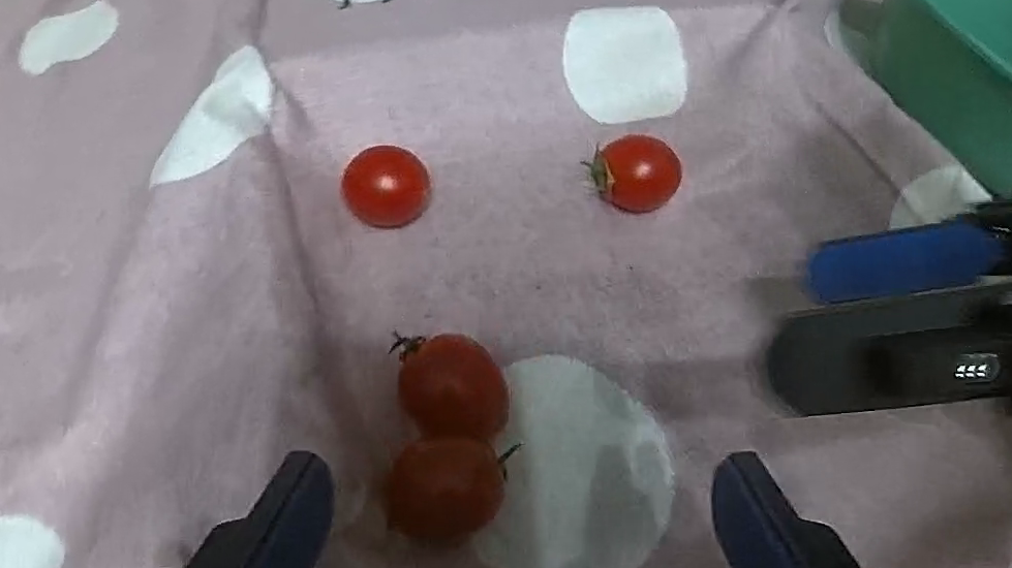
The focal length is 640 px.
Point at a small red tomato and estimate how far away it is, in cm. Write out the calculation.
Location: (386, 180)
Opposite edges: (341, 186), (430, 186)
Size in pixels = 430 - 341 = 89 px
True size ≈ 3.0 cm
Distance from the camera = focal length * true size / size in pixels = 640 * 3.0 / 89 = 21.6 cm
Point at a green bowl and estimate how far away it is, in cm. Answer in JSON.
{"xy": [989, 72], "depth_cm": 23.1}
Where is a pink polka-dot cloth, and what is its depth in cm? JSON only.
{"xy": [41, 315], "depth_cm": 17.9}
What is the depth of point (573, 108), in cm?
26.7
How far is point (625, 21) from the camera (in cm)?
27.7
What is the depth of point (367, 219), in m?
0.212
